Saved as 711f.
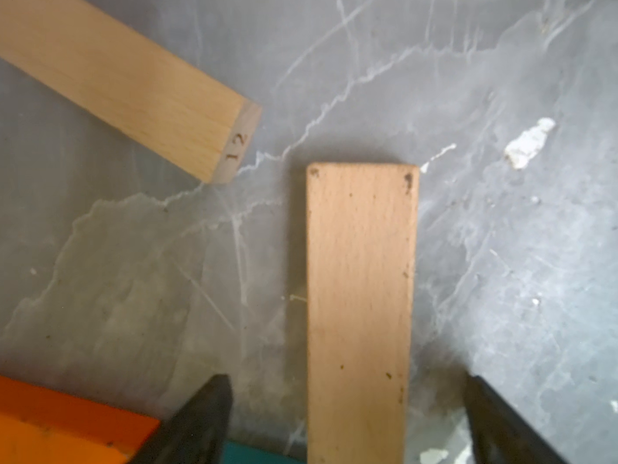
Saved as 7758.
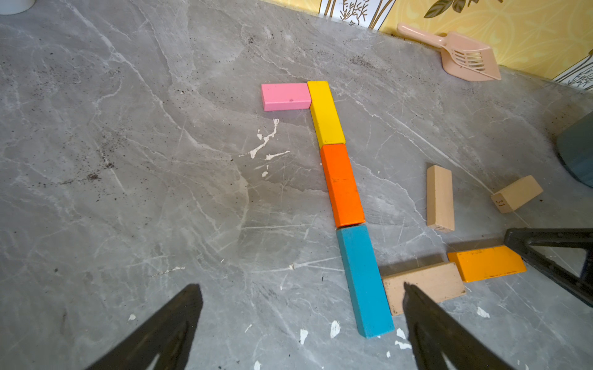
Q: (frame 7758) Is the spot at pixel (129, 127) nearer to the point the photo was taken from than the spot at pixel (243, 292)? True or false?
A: False.
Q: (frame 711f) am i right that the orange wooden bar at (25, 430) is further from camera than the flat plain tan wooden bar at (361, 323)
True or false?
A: True.
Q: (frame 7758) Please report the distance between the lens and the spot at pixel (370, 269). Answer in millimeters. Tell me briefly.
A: About 201 mm from the camera.
